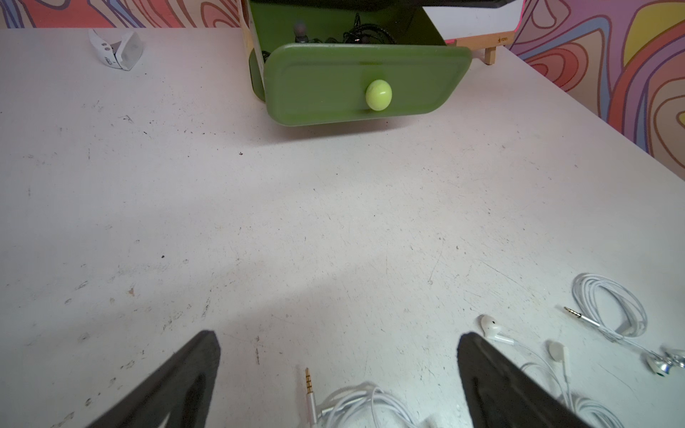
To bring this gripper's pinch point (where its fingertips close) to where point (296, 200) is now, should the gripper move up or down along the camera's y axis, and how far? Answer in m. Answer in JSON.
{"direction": "up", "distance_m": 0.060}

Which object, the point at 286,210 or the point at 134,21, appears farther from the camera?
the point at 134,21

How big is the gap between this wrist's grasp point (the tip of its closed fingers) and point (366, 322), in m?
0.118

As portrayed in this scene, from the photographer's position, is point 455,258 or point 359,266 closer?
point 359,266

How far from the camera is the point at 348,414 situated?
0.169 metres

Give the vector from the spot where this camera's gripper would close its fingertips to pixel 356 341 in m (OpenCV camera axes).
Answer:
(0.010, 0.050, 0.100)

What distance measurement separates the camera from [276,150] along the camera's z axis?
29.0 centimetres

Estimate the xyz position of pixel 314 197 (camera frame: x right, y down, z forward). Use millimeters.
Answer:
(-32, -13, 264)

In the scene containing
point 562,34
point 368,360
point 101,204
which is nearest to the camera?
point 368,360

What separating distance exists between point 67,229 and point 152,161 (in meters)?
0.087

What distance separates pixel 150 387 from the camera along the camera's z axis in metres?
0.065

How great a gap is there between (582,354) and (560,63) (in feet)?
2.170

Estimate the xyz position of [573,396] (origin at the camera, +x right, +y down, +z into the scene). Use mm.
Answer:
(193, 147, 201)

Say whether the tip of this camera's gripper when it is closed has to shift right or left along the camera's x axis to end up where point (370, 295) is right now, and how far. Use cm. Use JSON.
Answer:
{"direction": "right", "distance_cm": 2.4}

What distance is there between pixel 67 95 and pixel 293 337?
36.8 centimetres

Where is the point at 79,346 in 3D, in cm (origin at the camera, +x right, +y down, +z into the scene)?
(-18.2, 8.8, 16.4)

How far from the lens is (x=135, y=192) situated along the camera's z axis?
23.0 centimetres

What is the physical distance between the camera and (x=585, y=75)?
54.8cm

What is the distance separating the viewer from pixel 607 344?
0.761 feet

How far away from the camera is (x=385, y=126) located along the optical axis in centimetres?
35.3

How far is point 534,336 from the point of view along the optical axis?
224mm

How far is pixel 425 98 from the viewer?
0.821 feet

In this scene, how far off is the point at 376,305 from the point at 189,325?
0.490ft

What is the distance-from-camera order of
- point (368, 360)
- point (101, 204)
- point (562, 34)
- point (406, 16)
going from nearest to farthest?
1. point (368, 360)
2. point (101, 204)
3. point (406, 16)
4. point (562, 34)

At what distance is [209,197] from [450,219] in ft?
0.869

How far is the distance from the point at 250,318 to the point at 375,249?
0.414 ft

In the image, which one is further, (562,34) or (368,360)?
(562,34)
